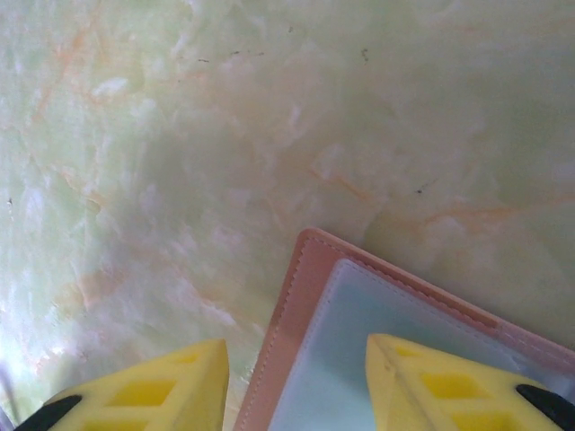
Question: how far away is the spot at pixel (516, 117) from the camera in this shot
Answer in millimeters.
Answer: 83 millimeters

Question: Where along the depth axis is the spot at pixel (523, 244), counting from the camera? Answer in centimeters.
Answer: 8.4 centimeters

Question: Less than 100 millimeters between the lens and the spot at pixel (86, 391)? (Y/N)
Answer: Y

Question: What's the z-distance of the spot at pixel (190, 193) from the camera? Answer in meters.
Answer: 0.146 meters

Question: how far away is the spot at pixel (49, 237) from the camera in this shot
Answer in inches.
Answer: 8.6 inches

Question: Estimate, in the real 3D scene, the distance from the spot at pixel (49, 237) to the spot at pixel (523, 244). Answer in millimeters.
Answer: 249 millimeters

